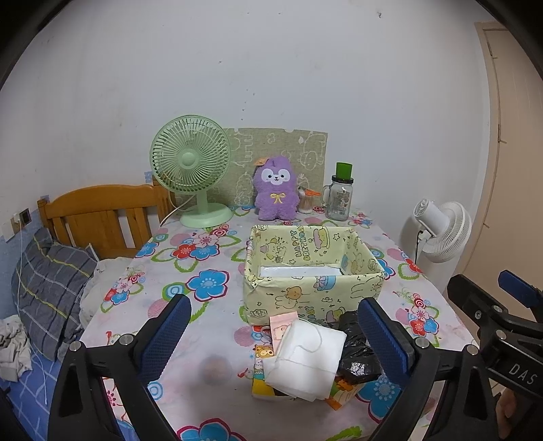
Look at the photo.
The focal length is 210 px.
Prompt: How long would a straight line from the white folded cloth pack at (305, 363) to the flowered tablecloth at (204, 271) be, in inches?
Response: Roughly 11.4 inches

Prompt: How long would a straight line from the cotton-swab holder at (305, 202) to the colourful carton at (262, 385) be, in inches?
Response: Roughly 23.1 inches

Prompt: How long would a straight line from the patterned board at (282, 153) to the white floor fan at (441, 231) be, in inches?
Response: Roughly 28.0 inches

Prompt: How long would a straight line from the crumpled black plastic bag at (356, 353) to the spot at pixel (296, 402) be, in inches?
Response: Roughly 3.7 inches

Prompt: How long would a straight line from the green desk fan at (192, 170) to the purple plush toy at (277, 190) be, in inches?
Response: Roughly 10.3 inches

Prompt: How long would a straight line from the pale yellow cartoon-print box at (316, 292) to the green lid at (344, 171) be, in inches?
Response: Roughly 18.3 inches

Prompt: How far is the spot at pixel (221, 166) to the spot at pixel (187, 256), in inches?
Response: Roughly 9.6 inches

